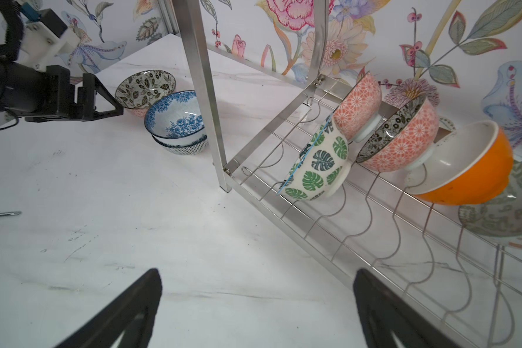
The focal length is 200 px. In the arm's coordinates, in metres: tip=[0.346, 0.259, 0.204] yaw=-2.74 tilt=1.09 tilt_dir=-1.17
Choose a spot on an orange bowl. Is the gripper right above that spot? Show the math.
Orange bowl: at (469, 164)
Going straight down, the gripper lands at: (257, 306)
Offset right in the picture ≈ 0.227 m
Offset up in the picture ≈ 0.114 m
Picture right, in the arm's axes = (cos(yaw), sin(yaw)) = (cos(-2.74), sin(-2.74)) = (-0.920, -0.391)
Picture up, in the arm's axes = (-sin(yaw), cos(yaw)) = (0.391, -0.920)
Move = offset right × picture right + offset up × picture up = 0.227 × (-0.920, -0.391) + 0.114 × (0.391, -0.920) = (-0.164, -0.194) m
Goal = tip + move = (0.346, 0.259) + (-0.164, -0.194) = (0.182, 0.065) m
Distance to move = √((-0.164)² + (-0.194)²) = 0.254 m
Lined up (within 0.02 m)? 0.254 ≥ 0.02, so no
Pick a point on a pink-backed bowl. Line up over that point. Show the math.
Pink-backed bowl: at (357, 118)
Going straight down, the gripper lands at: (257, 306)
Offset right in the picture ≈ 0.135 m
Offset up in the picture ≈ 0.195 m
Picture right, in the arm's axes = (cos(yaw), sin(yaw)) = (cos(-2.74), sin(-2.74)) = (-0.920, -0.391)
Picture up, in the arm's axes = (-sin(yaw), cos(yaw)) = (0.391, -0.920)
Move = offset right × picture right + offset up × picture up = 0.135 × (-0.920, -0.391) + 0.195 × (0.391, -0.920) = (-0.048, -0.232) m
Goal = tip + move = (0.346, 0.259) + (-0.048, -0.232) = (0.298, 0.027) m
Distance to move = √((-0.048)² + (-0.232)²) = 0.237 m
Lined up already (within 0.02 m)? 0.237 ≥ 0.02, so no
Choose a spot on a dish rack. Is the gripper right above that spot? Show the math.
Dish rack: at (463, 279)
Going straight down, the gripper lands at: (257, 306)
Offset right in the picture ≈ 0.275 m
Offset up in the picture ≈ 0.030 m
Picture right, in the arm's axes = (cos(yaw), sin(yaw)) = (cos(-2.74), sin(-2.74)) = (-0.920, -0.391)
Picture up, in the arm's axes = (-sin(yaw), cos(yaw)) = (0.391, -0.920)
Move = offset right × picture right + offset up × picture up = 0.275 × (-0.920, -0.391) + 0.030 × (0.391, -0.920) = (-0.241, -0.135) m
Goal = tip + move = (0.346, 0.259) + (-0.241, -0.135) = (0.105, 0.124) m
Distance to move = √((-0.241)² + (-0.135)²) = 0.276 m
Lined up (within 0.02 m)? 0.276 ≥ 0.02, so no
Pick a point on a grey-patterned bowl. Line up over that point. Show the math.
Grey-patterned bowl: at (150, 85)
Going straight down, the gripper lands at: (257, 306)
Offset right in the picture ≈ -0.226 m
Offset up in the picture ≈ 0.360 m
Picture right, in the arm's axes = (cos(yaw), sin(yaw)) = (cos(-2.74), sin(-2.74)) = (-0.920, -0.391)
Picture up, in the arm's axes = (-sin(yaw), cos(yaw)) = (0.391, -0.920)
Move = offset right × picture right + offset up × picture up = -0.226 × (-0.920, -0.391) + 0.360 × (0.391, -0.920) = (0.349, -0.243) m
Goal = tip + move = (0.346, 0.259) + (0.349, -0.243) = (0.695, 0.016) m
Distance to move = √(0.349² + (-0.243)²) = 0.425 m
Lined up already (within 0.02 m)? 0.425 ≥ 0.02, so no
